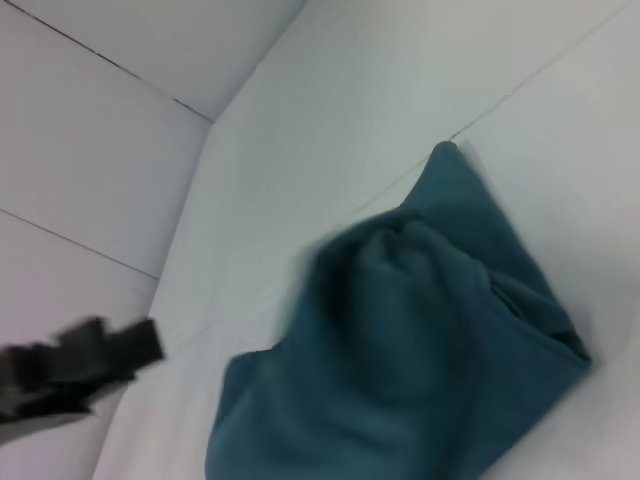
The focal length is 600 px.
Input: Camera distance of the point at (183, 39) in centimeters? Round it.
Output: 112
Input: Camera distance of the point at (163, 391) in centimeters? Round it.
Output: 76
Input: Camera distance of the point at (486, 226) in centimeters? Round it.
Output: 36
